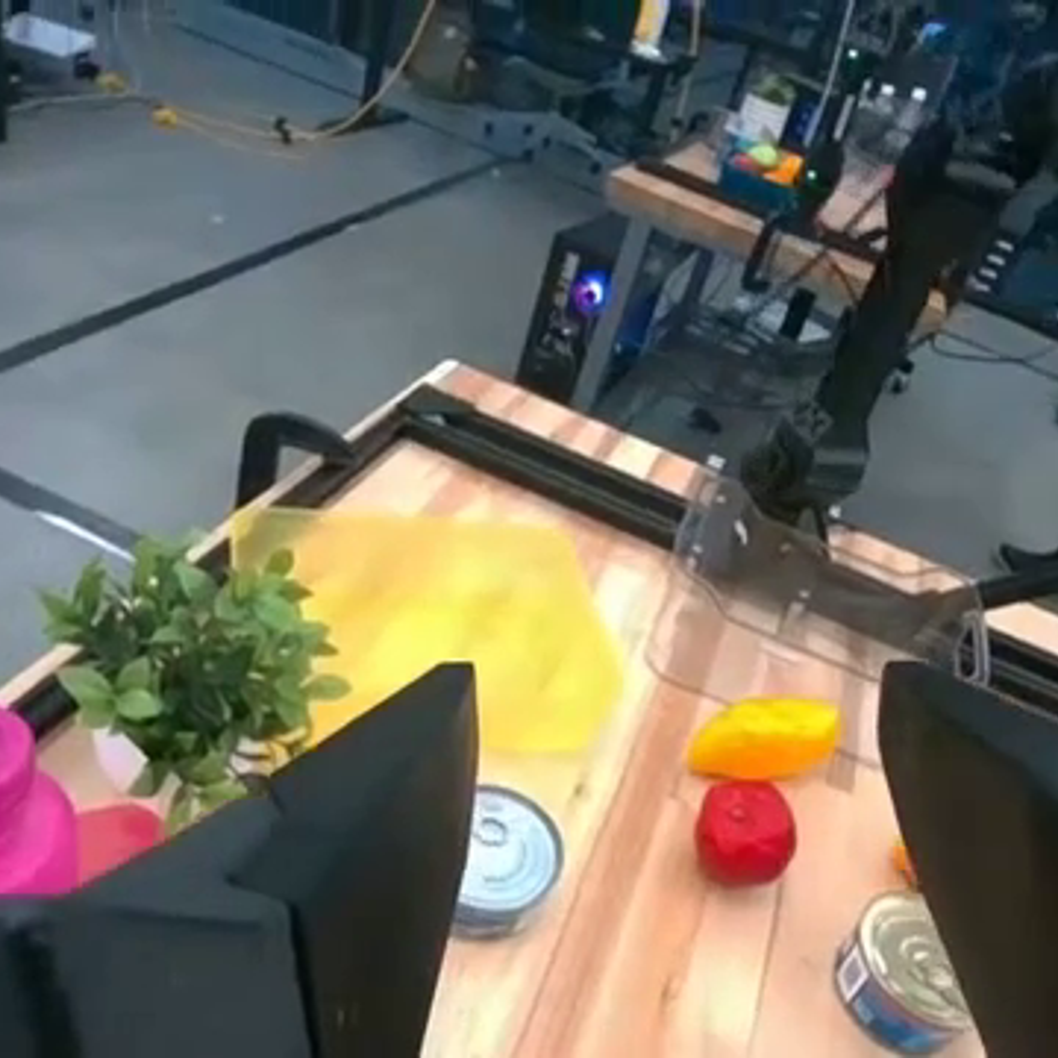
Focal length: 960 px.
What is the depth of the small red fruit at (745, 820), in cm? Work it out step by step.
Actual size ≈ 6.1 cm
Edges: (745, 783), (745, 883)
Size in the image = 883 − 783 = 100 px
Depth = focal length × actual size / size in the image = 960 × 6.1 / 100 = 58.6 cm
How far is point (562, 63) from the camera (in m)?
4.410
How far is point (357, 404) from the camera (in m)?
2.603
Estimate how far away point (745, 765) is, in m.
0.679
